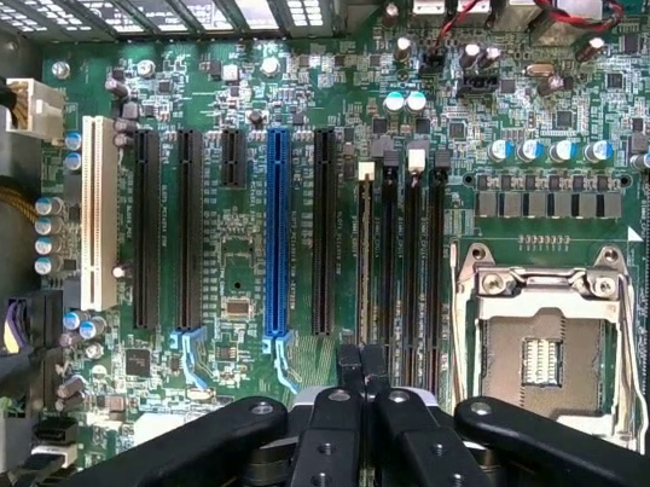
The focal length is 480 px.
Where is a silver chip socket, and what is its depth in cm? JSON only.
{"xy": [545, 353], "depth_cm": 20.4}
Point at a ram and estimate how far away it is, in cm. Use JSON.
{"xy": [366, 256], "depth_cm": 20.8}
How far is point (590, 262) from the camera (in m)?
0.203
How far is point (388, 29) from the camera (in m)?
0.210
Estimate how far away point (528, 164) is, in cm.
20.5
